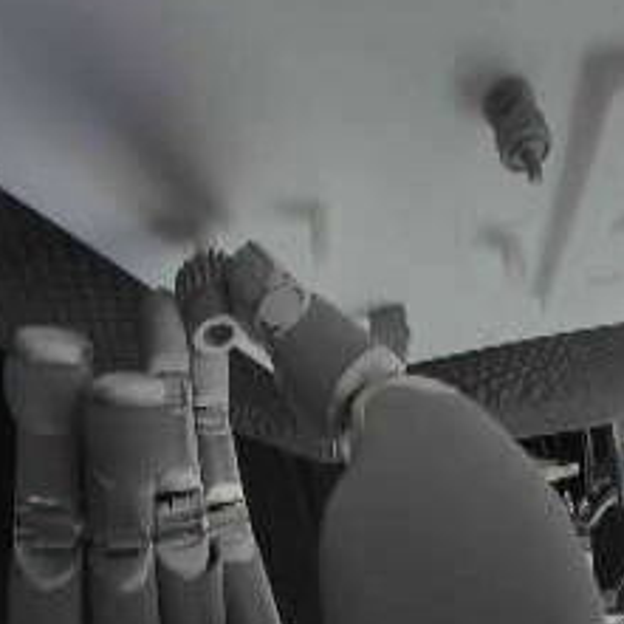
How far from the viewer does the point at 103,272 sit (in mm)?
146

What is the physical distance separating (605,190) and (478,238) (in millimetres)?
49

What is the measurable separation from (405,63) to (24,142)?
0.323ft

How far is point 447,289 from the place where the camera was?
17.4 centimetres

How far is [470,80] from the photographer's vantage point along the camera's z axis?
8.8 cm

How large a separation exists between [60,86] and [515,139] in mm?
107

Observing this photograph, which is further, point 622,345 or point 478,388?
point 478,388

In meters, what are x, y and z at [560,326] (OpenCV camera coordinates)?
(0.151, -0.001, 0.208)

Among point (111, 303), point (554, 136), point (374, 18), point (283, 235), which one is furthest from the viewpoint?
point (111, 303)

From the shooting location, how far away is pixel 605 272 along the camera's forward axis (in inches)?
5.85

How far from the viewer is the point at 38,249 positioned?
125 millimetres

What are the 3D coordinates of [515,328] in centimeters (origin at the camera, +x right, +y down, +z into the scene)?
(12.1, 0.3, 21.2)

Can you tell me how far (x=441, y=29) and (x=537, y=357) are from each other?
24.1 cm

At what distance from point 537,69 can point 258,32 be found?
0.07 metres

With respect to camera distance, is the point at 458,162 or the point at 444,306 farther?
the point at 444,306

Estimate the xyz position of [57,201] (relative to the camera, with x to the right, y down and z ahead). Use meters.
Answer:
(-0.079, -0.033, 0.106)

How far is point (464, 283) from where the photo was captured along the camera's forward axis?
6.70 inches

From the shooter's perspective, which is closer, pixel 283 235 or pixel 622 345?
pixel 283 235

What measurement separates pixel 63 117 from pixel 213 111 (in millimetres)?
39

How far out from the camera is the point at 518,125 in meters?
0.08

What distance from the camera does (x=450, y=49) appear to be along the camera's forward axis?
3.21 inches

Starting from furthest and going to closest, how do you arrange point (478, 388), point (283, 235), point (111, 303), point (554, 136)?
1. point (478, 388)
2. point (111, 303)
3. point (283, 235)
4. point (554, 136)

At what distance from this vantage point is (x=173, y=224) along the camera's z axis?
0.12 metres
